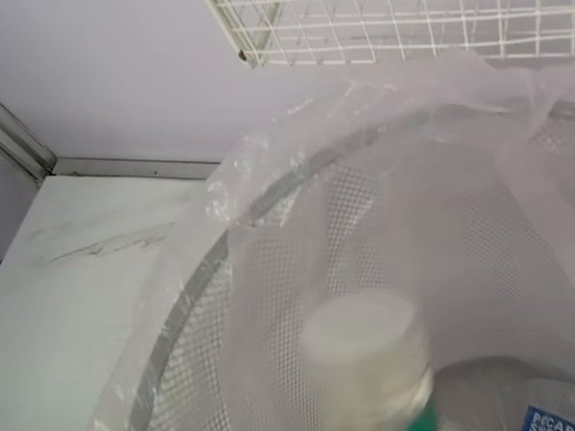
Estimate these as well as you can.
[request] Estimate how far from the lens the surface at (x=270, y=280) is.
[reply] 28 cm
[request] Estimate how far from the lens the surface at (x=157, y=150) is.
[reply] 71 cm
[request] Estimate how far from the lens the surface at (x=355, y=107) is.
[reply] 25 cm
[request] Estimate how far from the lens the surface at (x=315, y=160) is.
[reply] 26 cm
